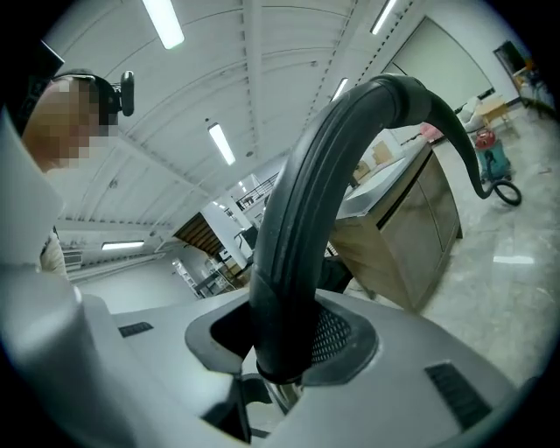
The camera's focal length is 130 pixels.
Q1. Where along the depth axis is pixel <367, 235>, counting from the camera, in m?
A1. 0.420 meters from the camera.

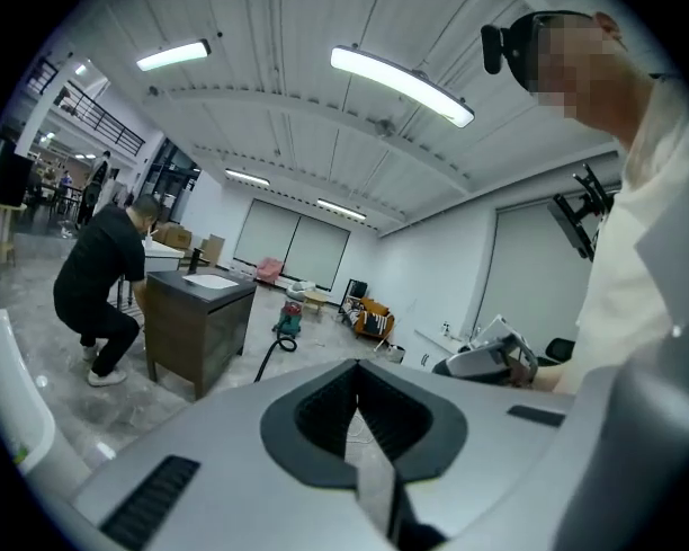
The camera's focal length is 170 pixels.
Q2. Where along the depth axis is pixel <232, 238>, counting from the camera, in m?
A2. 4.966 meters from the camera.

